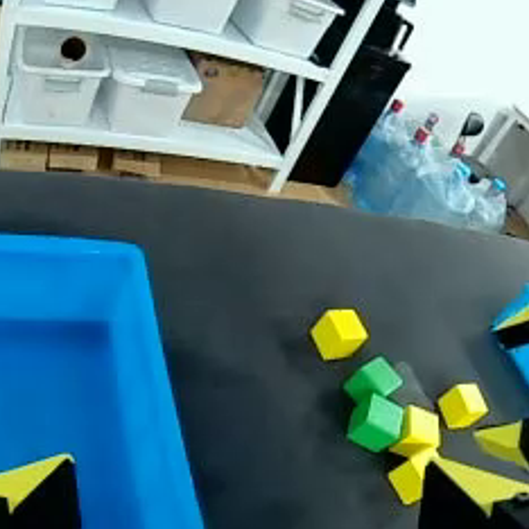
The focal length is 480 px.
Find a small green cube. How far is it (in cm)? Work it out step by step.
Location: (374, 428)
Edges: (362, 447), (390, 400)
Span in pixels = sqrt((390 - 362)^2 + (447 - 400)^2) = 55 px
Actual span ≈ 4.1 cm
Distance = focal length * actual span / span in pixels = 480 * 4.1 / 55 = 35.8 cm
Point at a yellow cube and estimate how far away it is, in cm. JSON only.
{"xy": [340, 331], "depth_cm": 38.3}
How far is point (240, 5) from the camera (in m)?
1.444
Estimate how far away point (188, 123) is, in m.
1.745
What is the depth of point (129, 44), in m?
1.465
